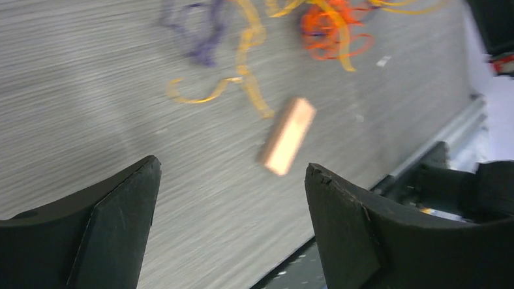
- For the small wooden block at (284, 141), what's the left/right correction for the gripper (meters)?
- 0.048m to the right
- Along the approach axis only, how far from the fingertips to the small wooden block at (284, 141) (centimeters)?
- 8.1cm
